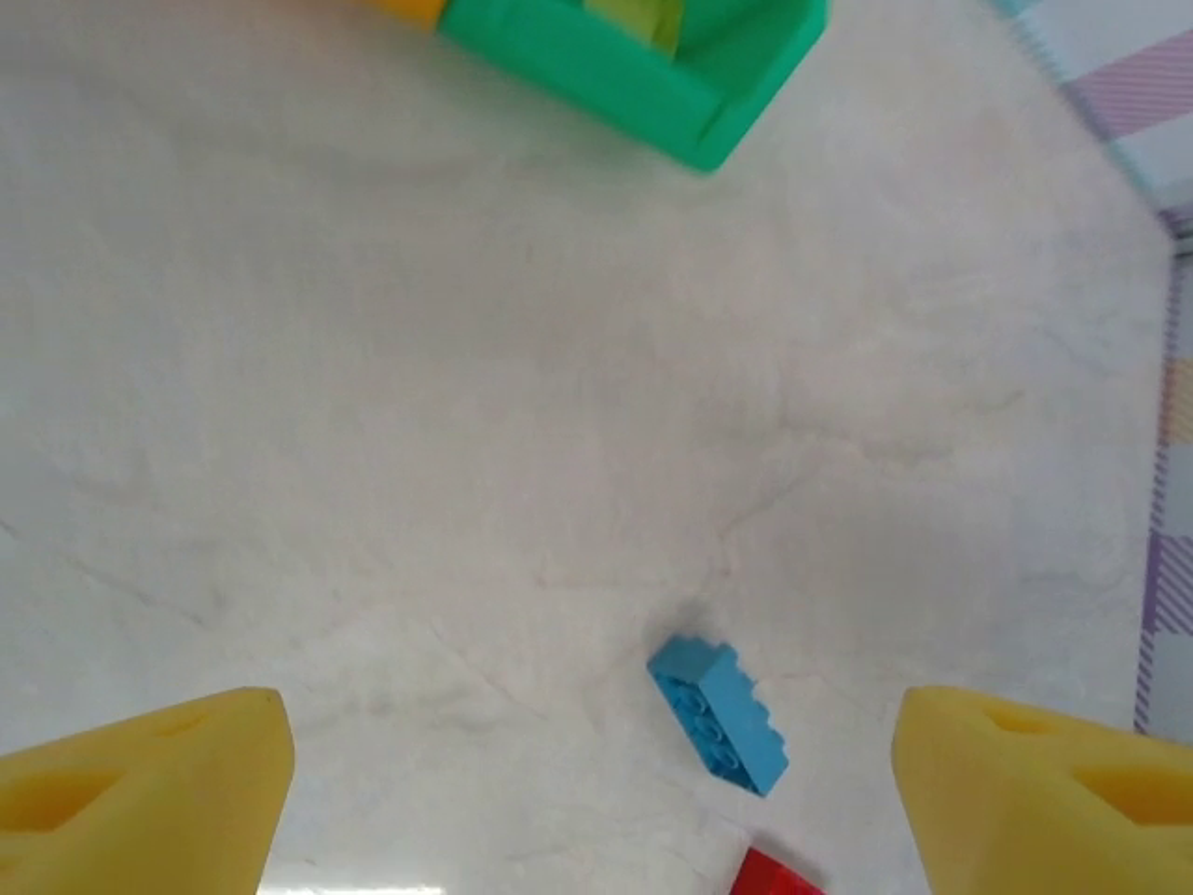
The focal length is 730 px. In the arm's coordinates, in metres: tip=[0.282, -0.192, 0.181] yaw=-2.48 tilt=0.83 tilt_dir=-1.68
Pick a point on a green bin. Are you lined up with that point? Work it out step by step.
Green bin: pixel (634, 56)
Going straight down, the gripper lands at: (270, 613)
Offset right in the image: about 0.097 m
Offset up in the image: about 0.184 m
Image right, in the arm's axes = (cos(yaw), sin(yaw)) = (cos(-2.48), sin(-2.48)) = (-0.789, -0.614)
Image up, in the arm's axes = (-sin(yaw), cos(yaw)) = (0.614, -0.789)
Move = offset right * image right + offset up * image up = 0.097 * (-0.789, -0.614) + 0.184 * (0.614, -0.789) = (0.036, -0.205) m
New position = tip + move = (0.282, -0.192) + (0.036, -0.205) = (0.318, -0.397) m
Distance to move = sqrt(0.036^2 + (-0.205)^2) = 0.208 m
Lined up (within 0.02 m)? 0.208 >= 0.02, so no
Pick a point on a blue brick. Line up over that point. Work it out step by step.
Blue brick: pixel (720, 713)
Going straight down, the gripper lands at: (270, 613)
Offset right in the image: about 0.156 m
Offset up in the image: about -0.047 m
Image right, in the arm's axes = (cos(yaw), sin(yaw)) = (cos(-2.48), sin(-2.48)) = (-0.789, -0.614)
Image up, in the arm's axes = (-sin(yaw), cos(yaw)) = (0.614, -0.789)
Move = offset right * image right + offset up * image up = 0.156 * (-0.789, -0.614) + (-0.047) * (0.614, -0.789) = (-0.152, -0.059) m
New position = tip + move = (0.282, -0.192) + (-0.152, -0.059) = (0.130, -0.251) m
Distance to move = sqrt((-0.152)^2 + (-0.059)^2) = 0.163 m
Lined up already (within 0.02 m)? 0.163 >= 0.02, so no
